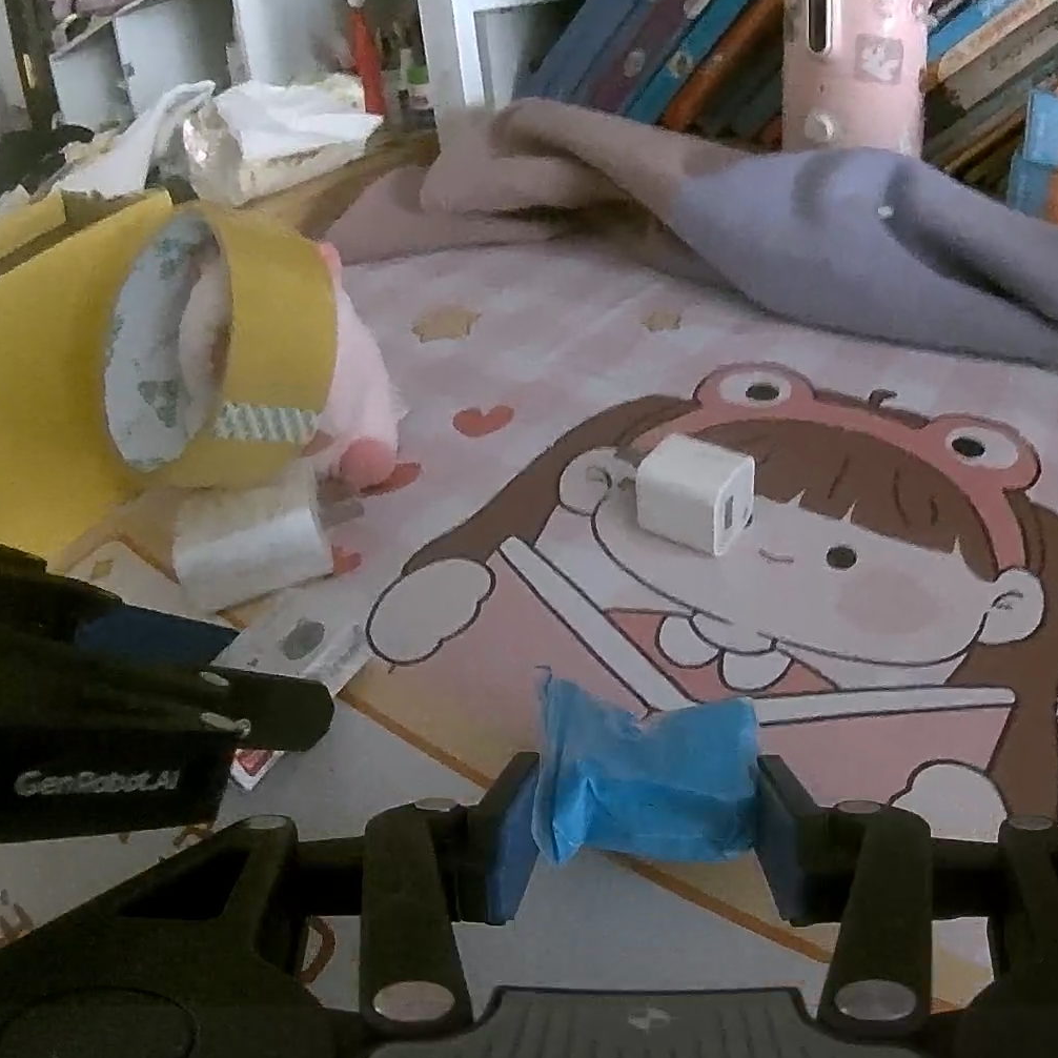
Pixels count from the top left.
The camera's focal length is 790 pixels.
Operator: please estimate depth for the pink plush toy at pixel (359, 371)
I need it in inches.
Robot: 10.1 inches.
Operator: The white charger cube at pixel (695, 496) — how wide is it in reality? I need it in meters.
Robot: 0.039 meters.
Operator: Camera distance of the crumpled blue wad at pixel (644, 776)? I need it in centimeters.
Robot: 13.1 centimeters.
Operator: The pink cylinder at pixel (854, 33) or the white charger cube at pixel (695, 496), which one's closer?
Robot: The white charger cube.
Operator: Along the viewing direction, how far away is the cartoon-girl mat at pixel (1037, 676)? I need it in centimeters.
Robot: 20.4 centimeters.
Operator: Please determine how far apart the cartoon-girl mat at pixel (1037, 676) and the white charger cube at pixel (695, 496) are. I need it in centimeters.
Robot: 11.4 centimeters.
